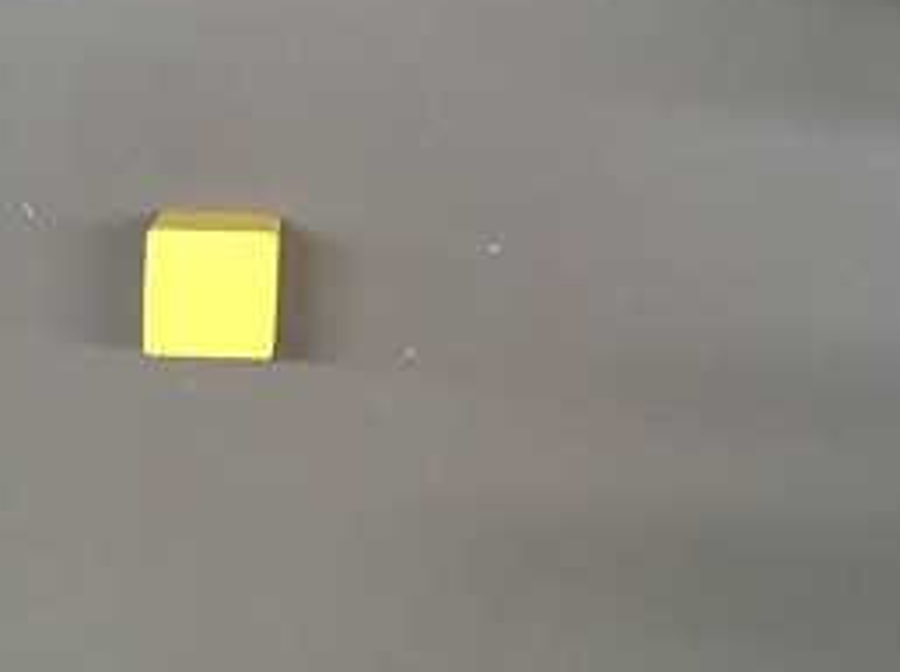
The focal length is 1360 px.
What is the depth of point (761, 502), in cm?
57.1
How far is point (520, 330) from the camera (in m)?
0.562
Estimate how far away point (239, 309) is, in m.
0.505
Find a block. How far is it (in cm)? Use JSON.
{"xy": [211, 288], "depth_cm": 50.4}
